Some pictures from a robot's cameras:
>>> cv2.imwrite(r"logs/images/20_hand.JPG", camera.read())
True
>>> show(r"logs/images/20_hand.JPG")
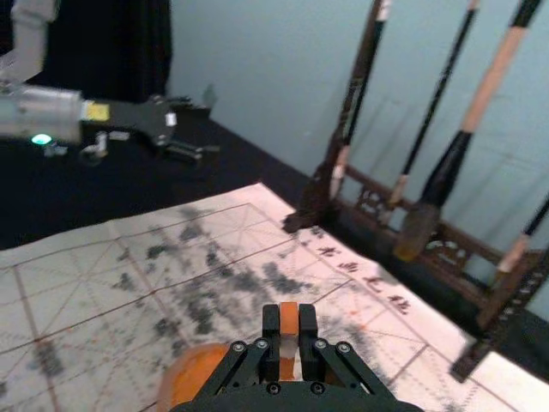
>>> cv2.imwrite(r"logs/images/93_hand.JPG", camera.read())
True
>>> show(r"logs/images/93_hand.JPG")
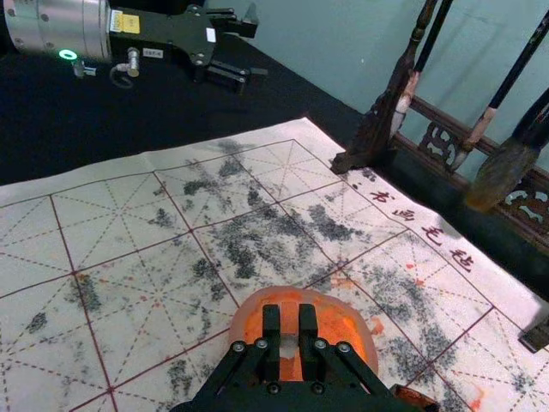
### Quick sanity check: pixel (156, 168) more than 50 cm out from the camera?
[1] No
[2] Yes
[1]

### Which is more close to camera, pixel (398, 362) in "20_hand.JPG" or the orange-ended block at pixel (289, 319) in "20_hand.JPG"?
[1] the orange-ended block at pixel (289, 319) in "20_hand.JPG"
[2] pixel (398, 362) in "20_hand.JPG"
[1]

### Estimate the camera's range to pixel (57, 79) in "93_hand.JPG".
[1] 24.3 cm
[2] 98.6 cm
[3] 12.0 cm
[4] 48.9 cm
[4]

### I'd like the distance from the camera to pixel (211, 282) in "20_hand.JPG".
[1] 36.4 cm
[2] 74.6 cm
[1]

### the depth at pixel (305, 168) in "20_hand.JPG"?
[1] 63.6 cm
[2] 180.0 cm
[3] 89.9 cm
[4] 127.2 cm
[1]

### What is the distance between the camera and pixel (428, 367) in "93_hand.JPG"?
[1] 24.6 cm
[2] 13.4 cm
[1]

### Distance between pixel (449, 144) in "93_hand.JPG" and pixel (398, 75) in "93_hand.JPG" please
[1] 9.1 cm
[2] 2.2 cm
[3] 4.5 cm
[1]

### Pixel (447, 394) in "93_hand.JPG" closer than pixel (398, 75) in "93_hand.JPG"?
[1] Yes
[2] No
[1]

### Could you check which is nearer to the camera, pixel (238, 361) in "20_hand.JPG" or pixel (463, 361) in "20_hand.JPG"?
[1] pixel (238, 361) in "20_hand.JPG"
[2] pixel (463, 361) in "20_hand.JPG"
[1]

